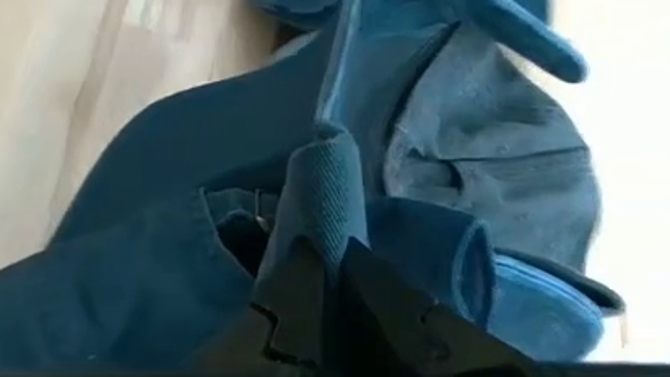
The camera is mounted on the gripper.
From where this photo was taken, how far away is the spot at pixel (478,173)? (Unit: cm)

Roughly 33.5 cm

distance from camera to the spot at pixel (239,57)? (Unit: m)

Roughly 0.308 m

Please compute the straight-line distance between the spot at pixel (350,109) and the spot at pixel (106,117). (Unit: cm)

Roughly 13.8 cm

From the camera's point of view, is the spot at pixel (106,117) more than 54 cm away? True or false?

False

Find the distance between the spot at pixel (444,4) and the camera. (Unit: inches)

Roughly 10.7 in

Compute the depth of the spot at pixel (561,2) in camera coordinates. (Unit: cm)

Roughly 42.2 cm

